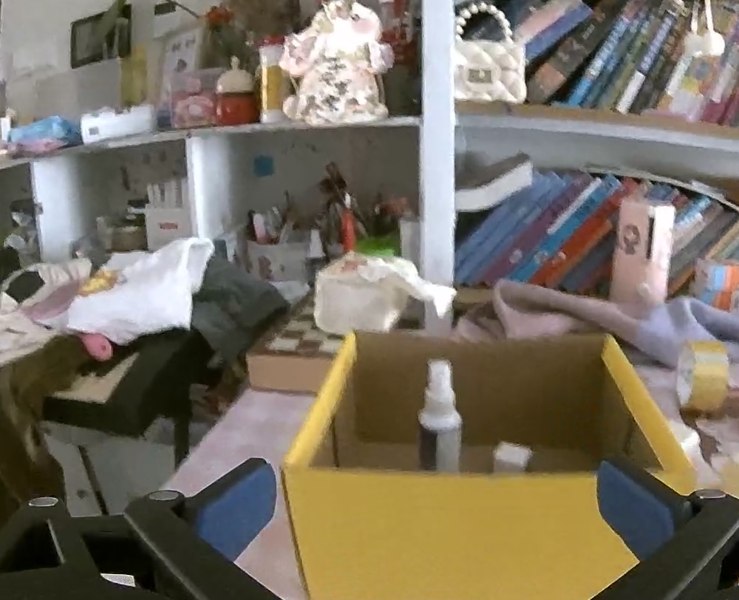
Prompt: Depth to the point at column 635, row 391, please. In inches, please. Number only.
Response: 14.7

Prompt: Camera distance of the point at column 308, row 473, in inches? Number only.
Response: 11.7

Prompt: How far is the point at column 1, row 436 to the point at column 635, row 391, in inches? Number only.
Response: 28.8

Prompt: Which is at less depth: the point at column 156, row 106 or the point at column 505, row 294?
Response: point at column 505, row 294

Prompt: How far from the camera would you say the point at column 55, row 101 is, in inches? Number only.
Response: 44.1

Prompt: Estimate depth: the point at column 624, row 180. In inches, please. Number only.
Response: 30.5

Prompt: Depth to the point at column 1, row 436, please. In inches, please. Number only.
Response: 23.5

